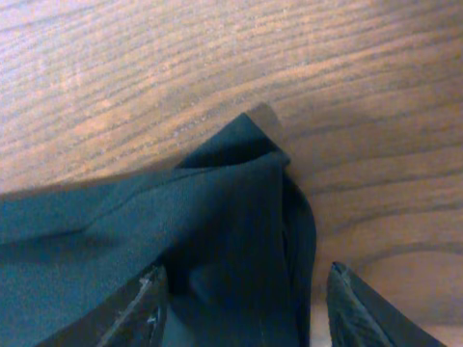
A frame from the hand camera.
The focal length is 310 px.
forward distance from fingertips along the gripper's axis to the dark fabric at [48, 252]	4.7 centimetres.
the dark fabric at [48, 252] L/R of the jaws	Left.
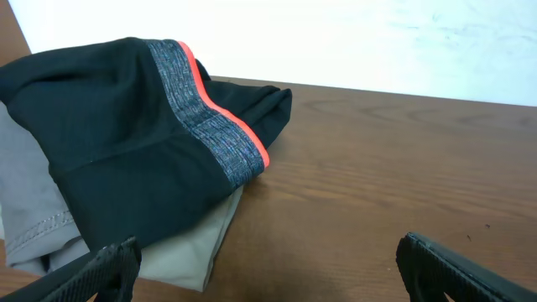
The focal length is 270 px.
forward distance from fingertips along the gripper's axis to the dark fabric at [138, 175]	9.4 centimetres.
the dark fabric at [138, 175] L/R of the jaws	Left.
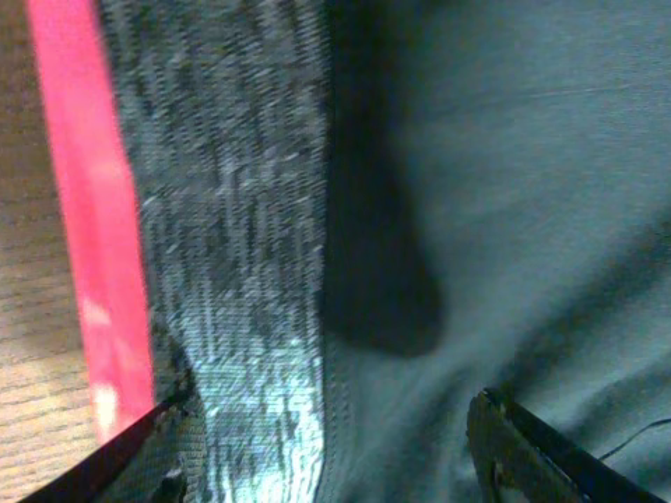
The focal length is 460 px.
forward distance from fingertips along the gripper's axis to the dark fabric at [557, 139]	4.1 centimetres.
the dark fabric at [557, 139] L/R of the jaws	Right.
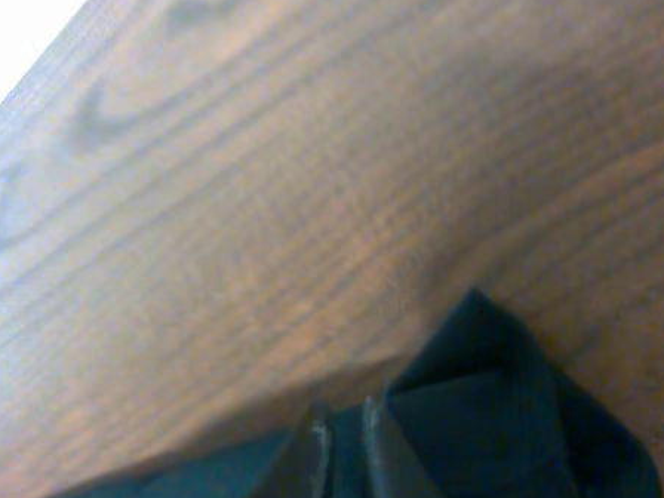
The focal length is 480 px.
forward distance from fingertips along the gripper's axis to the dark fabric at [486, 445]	1.5 centimetres.
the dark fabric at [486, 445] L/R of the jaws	Right.
